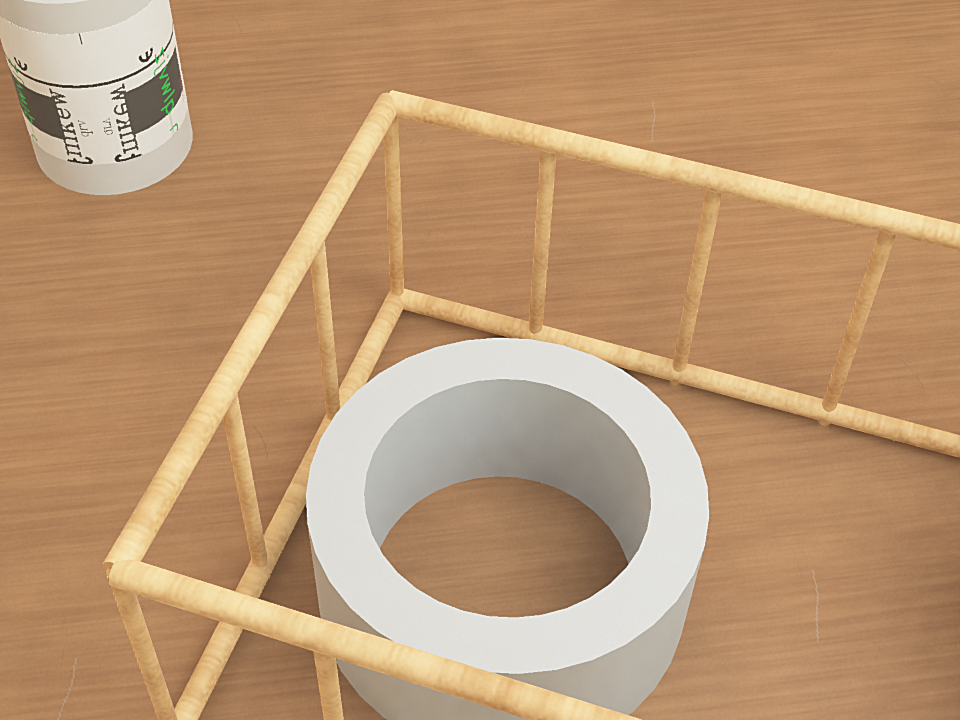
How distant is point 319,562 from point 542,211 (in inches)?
5.03

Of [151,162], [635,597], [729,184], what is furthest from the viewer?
[151,162]

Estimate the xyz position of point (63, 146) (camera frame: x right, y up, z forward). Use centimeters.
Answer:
(-14.6, 7.5, 49.5)

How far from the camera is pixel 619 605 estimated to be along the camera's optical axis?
0.353 m

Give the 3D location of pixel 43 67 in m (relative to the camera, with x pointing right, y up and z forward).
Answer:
(-0.145, 0.097, 0.468)

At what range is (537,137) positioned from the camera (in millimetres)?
399

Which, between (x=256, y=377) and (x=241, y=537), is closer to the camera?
(x=241, y=537)

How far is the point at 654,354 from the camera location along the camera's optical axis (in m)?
0.468

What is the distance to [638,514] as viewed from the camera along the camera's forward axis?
395mm

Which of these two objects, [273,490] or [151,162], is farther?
[151,162]

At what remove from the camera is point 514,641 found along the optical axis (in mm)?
346

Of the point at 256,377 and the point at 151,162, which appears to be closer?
the point at 256,377

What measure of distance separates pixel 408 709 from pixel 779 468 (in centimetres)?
14.4

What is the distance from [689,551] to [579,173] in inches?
7.86

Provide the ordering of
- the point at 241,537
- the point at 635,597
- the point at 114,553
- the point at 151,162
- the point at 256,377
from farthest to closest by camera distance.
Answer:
the point at 151,162, the point at 256,377, the point at 241,537, the point at 635,597, the point at 114,553

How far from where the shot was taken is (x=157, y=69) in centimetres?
48.5

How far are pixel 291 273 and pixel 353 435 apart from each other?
5.0 cm

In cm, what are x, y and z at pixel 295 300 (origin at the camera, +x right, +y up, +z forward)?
(-6.3, 2.0, 48.0)

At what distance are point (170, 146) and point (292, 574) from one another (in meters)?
0.181

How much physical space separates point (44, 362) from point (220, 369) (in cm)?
14.3

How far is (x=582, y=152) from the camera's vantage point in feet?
1.301

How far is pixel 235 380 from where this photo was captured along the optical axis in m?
0.341

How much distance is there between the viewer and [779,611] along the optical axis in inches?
16.02
